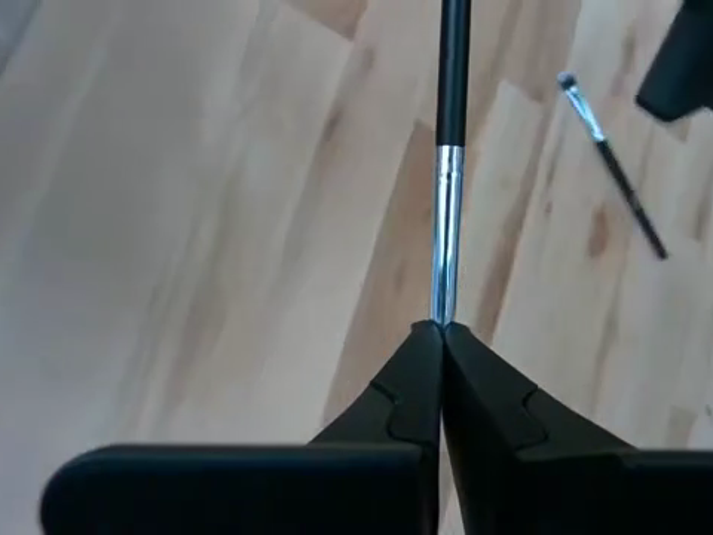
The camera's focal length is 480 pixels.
Q: Judging from the image, how far is the handle seen at (452, 67) from the silver ferrule seen at (441, 275)?
A: Approx. 1.7 inches.
Q: In this image, which is closer: point (94, 351) or the silver ferrule seen at (441, 275)?
A: The silver ferrule seen at (441, 275).
Q: What is the distance between the camera and the handle seen at (452, 67)?
A: Approx. 3.9 inches.
Q: Tell me the distance between point (37, 437) and point (330, 98).
A: Approx. 7.2 inches.
Q: Point (425, 127): more than 8 inches from the lens or not?
A: Yes.
Q: Where along the depth axis is point (330, 98), counting from the camera?
A: Approx. 9.1 inches.
Q: How far from the camera would you say point (339, 360) is?
A: Approx. 9.2 inches.
